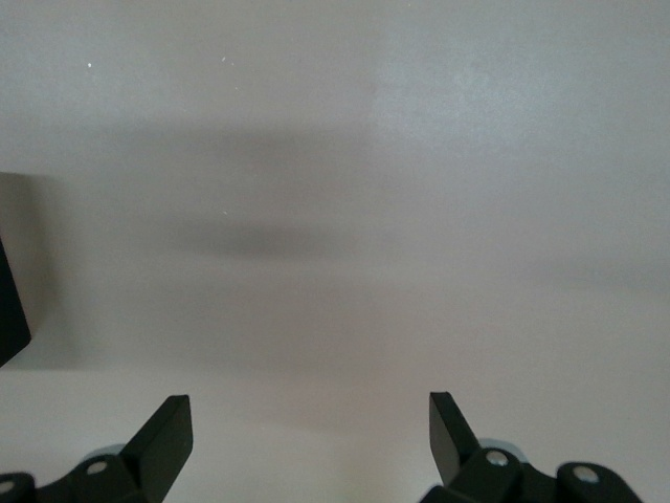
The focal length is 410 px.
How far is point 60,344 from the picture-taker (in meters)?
0.51

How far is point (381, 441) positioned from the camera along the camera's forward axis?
0.52 m

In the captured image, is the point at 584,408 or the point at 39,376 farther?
the point at 39,376

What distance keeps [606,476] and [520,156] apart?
1.200ft

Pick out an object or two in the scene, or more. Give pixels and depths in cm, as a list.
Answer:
- box (12, 303): 48.2 cm

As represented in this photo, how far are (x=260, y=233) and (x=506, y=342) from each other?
308mm

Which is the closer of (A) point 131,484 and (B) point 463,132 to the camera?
(A) point 131,484

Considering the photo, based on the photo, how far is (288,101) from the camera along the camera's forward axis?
0.40 m

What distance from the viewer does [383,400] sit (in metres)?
0.50

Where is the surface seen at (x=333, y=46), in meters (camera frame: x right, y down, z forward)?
(-0.004, -0.197, 0.385)

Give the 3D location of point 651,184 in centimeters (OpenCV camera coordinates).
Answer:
(31.6, -6.9, 40.4)

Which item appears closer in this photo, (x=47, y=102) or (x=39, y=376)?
(x=47, y=102)

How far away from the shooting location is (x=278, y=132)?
0.41 meters

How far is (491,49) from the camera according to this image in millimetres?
377

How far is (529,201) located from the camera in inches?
16.43

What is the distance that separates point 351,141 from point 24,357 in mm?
501

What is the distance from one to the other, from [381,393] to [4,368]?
49.3 cm

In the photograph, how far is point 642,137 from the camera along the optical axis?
1.284ft
